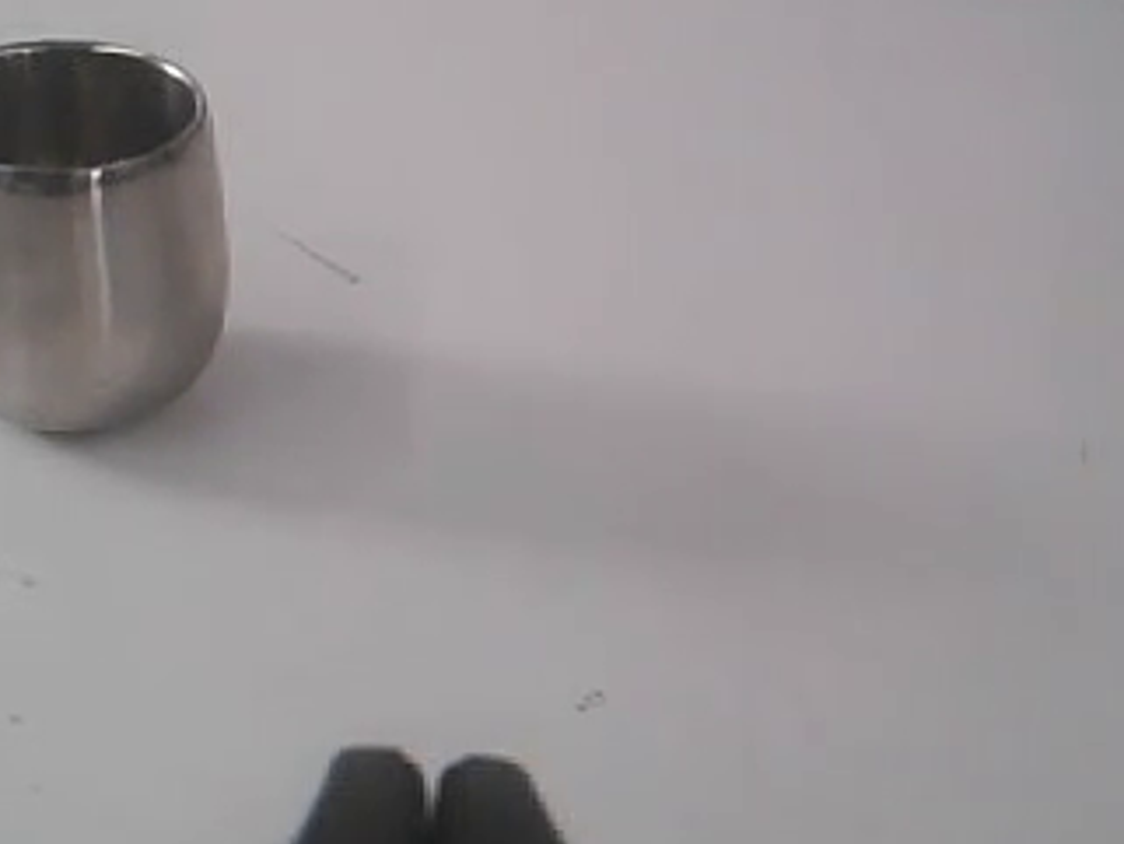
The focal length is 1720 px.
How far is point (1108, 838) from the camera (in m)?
0.343
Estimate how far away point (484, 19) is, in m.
0.629
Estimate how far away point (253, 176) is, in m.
0.525
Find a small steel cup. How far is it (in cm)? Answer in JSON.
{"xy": [64, 197], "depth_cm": 36.3}
